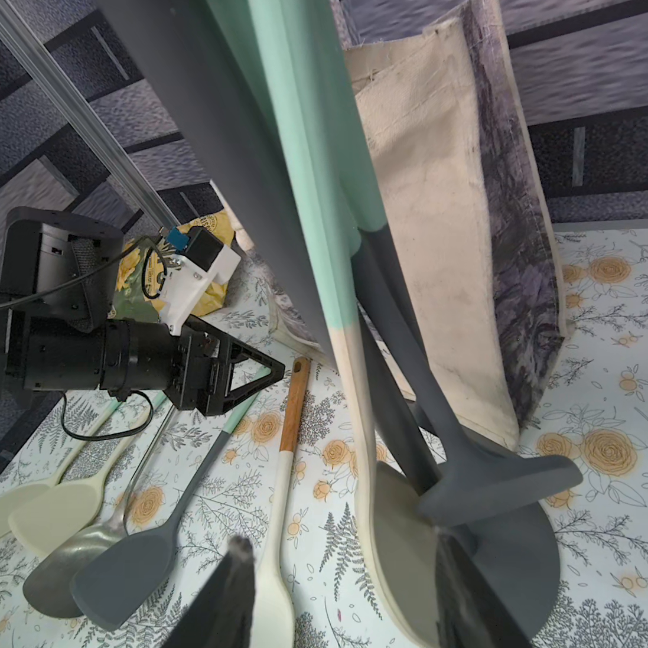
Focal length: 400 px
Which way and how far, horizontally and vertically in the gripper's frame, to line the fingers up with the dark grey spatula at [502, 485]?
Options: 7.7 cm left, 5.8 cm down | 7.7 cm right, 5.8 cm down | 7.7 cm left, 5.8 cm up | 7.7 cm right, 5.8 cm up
7.7 cm right, 5.8 cm down
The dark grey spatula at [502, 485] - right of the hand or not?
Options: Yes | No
Yes
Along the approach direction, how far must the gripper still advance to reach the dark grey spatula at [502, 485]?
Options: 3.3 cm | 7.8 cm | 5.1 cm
7.8 cm
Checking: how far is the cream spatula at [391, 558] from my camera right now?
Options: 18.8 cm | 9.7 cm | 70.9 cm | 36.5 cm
18.8 cm
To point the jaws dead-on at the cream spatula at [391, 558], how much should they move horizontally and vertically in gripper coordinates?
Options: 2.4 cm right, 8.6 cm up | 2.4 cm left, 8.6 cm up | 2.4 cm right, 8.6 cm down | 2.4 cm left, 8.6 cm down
2.4 cm right, 8.6 cm down
